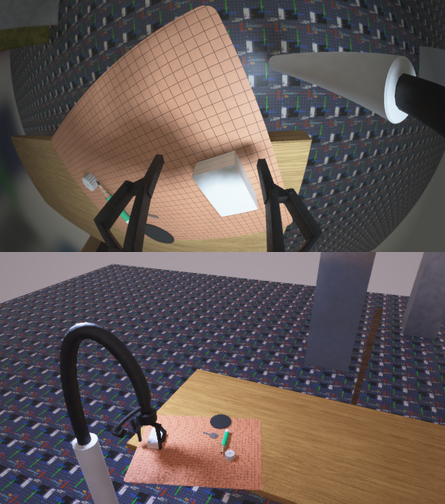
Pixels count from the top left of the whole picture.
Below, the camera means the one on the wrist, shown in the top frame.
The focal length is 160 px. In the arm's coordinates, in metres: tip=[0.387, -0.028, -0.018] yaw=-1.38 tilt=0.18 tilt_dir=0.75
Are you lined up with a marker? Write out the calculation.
Marker: at (107, 196)
Going straight down, the gripper lands at: (214, 144)
Gap right in the picture ~ -0.213 m
Gap up in the picture ~ -0.144 m
Picture right, in the arm's axes = (cos(yaw), sin(yaw)) = (cos(-1.38), sin(-1.38)) = (0.190, -0.982)
Picture up, in the arm's axes = (-sin(yaw), cos(yaw)) = (0.982, 0.190)
Move = gap right * picture right + gap up * picture up = -0.213 * (0.190, -0.982) + (-0.144) * (0.982, 0.190) = (-0.182, 0.182) m
New position = tip + move = (0.387, -0.028) + (-0.182, 0.182) = (0.205, 0.154) m
Length of the move = sqrt((-0.182)**2 + 0.182**2) = 0.257 m
Lined up (within 0.02 m)? 0.257 >= 0.02, so no
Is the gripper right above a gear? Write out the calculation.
Gear: at (89, 181)
Going straight down, the gripper lands at: (214, 144)
Gap right in the picture ~ -0.248 m
Gap up in the picture ~ -0.111 m
Picture right, in the arm's axes = (cos(yaw), sin(yaw)) = (cos(-1.38), sin(-1.38)) = (0.190, -0.982)
Picture up, in the arm's axes = (-sin(yaw), cos(yaw)) = (0.982, 0.190)
Move = gap right * picture right + gap up * picture up = -0.248 * (0.190, -0.982) + (-0.111) * (0.982, 0.190) = (-0.156, 0.222) m
New position = tip + move = (0.387, -0.028) + (-0.156, 0.222) = (0.231, 0.194) m
Length of the move = sqrt((-0.156)**2 + 0.222**2) = 0.271 m
Lined up (within 0.02 m)? 0.271 >= 0.02, so no
